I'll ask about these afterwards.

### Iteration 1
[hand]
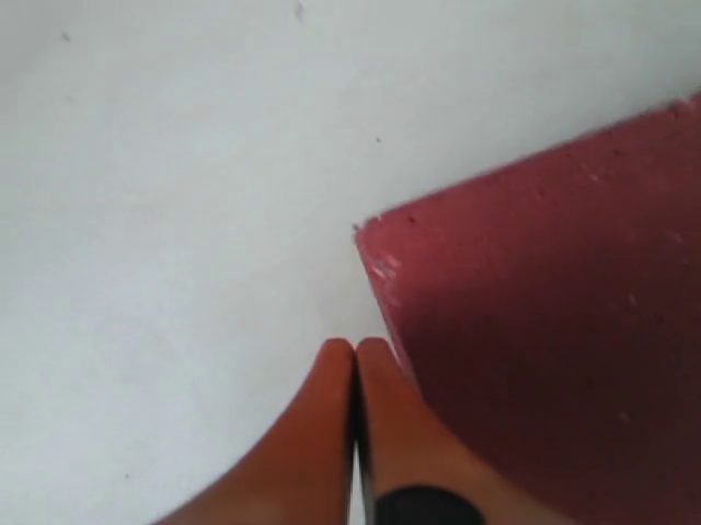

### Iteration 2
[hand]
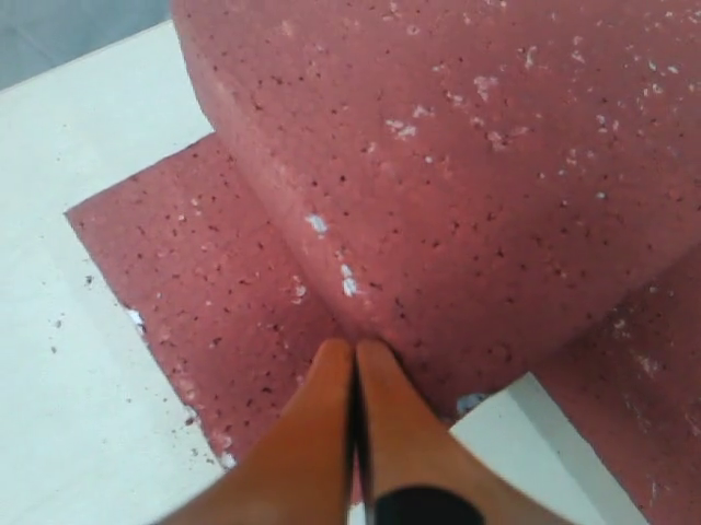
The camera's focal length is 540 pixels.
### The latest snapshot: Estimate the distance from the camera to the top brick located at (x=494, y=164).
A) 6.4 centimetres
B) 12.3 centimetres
B

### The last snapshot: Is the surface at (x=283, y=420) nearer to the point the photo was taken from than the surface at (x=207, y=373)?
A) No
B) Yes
B

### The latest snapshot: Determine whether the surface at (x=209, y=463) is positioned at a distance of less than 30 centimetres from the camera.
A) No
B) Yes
B

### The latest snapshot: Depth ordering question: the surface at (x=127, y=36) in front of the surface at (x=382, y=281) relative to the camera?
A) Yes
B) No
B

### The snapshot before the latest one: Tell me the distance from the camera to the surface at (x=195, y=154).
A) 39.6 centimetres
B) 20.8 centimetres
B

